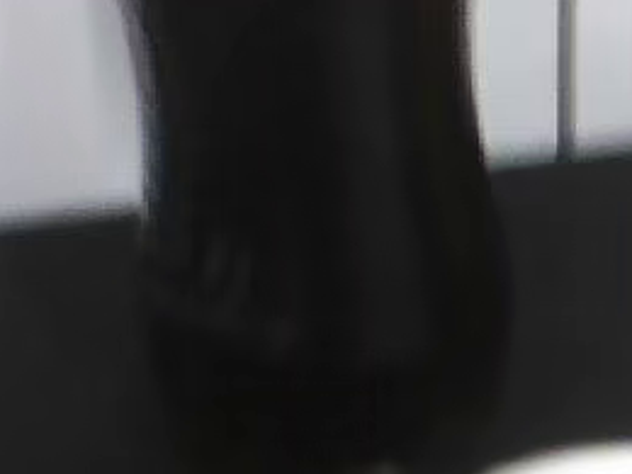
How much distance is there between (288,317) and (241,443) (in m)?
0.03

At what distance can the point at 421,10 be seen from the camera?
166mm

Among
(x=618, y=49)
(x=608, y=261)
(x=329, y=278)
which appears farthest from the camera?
(x=618, y=49)

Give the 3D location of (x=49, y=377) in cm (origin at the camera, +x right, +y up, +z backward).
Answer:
(-4.8, -2.5, -22.1)

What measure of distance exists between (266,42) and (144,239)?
47mm

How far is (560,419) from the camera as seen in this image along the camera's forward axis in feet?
0.64

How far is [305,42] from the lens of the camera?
161mm

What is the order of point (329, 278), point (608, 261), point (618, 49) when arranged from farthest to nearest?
1. point (618, 49)
2. point (608, 261)
3. point (329, 278)

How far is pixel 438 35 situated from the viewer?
171 millimetres

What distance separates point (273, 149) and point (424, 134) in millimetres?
23

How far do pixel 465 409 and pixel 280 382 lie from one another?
33 millimetres

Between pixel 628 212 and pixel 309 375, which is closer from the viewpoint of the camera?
pixel 309 375

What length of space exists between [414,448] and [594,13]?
135mm

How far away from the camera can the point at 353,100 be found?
167mm

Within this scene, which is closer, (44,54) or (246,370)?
(246,370)

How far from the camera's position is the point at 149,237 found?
192 mm

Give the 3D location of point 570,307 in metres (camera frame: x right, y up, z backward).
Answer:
(0.048, -0.013, -0.225)

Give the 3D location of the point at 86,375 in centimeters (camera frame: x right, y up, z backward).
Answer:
(-4.1, -2.5, -22.0)

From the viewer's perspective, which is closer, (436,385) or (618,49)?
(436,385)

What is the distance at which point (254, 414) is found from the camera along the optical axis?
19.0 centimetres

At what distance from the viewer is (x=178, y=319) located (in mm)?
189

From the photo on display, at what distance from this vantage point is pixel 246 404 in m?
0.19

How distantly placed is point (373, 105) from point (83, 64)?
122mm
